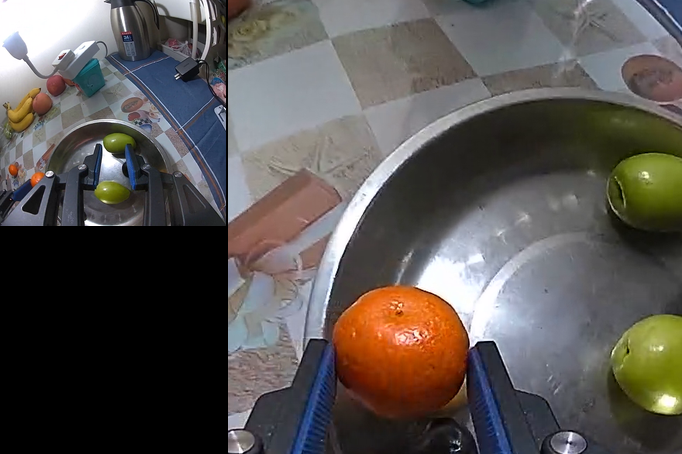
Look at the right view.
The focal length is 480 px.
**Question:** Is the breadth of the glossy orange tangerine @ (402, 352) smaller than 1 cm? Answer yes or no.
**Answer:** no

